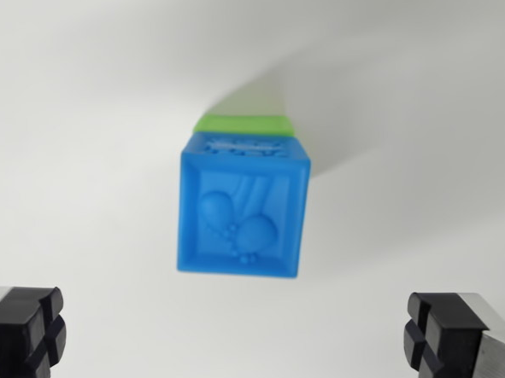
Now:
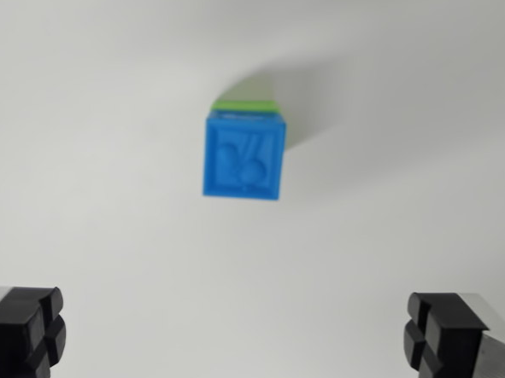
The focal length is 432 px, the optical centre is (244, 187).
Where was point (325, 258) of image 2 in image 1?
[352, 325]
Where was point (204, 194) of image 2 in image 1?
[179, 268]
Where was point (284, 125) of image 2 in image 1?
[306, 162]
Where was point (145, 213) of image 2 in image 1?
[108, 267]
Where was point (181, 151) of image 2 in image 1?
[156, 184]
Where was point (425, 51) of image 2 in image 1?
[497, 47]
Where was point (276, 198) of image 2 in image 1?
[293, 275]
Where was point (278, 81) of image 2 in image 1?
[290, 88]
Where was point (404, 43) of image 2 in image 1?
[469, 35]
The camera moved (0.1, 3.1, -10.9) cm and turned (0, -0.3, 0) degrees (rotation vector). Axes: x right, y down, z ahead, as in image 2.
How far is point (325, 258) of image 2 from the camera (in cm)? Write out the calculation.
Match in image 1: (352, 325)
Lens distortion: small
Corrected for the turn = (352, 325) rotated by (0, 0.3, 0) degrees = (354, 325)
Parallax in y = 325 - 258 = 67 px
Pixels from centre = 325 - 187 = 138 px
Depth = (focal length × move down - pixels from centre × move ahead) / parallax = (432 × 3.1 - 138 × (-10.9)) / 67 = (1339.2 - (-1504.2)) / 67 = 2843.4 / 67 = 42.4 cm
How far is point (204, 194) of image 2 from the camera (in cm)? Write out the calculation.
Match in image 1: (179, 268)
Lens distortion: small
Corrected for the turn = (179, 268) rotated by (0, 0.3, 0) degrees = (181, 268)
Parallax in y = 268 - 194 = 74 px
Pixels from centre = 268 - 187 = 81 px
Depth = (focal length × move down - pixels from centre × move ahead) / parallax = (432 × 3.1 - 81 × (-10.9)) / 74 = (1339.2 - (-882.9)) / 74 = 2222.1 / 74 = 30.0 cm
